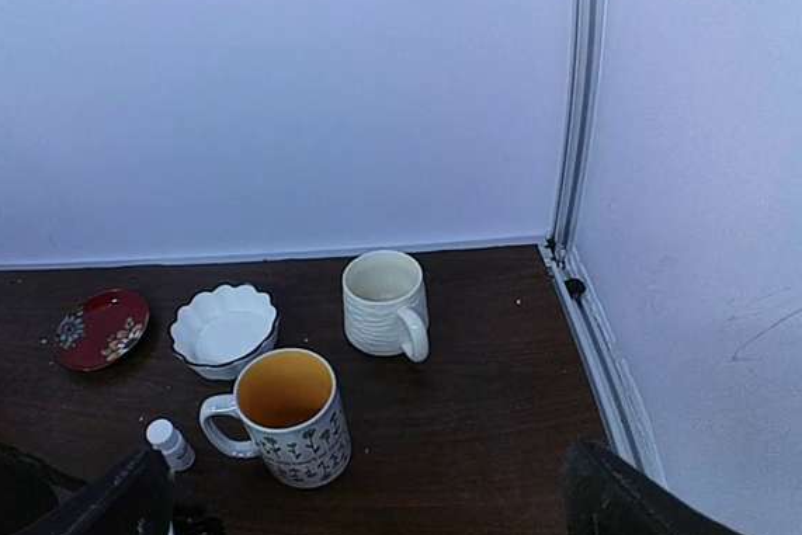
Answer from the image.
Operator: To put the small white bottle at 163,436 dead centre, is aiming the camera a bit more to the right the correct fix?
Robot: no
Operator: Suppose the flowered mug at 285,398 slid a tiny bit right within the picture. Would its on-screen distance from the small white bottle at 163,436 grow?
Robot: yes
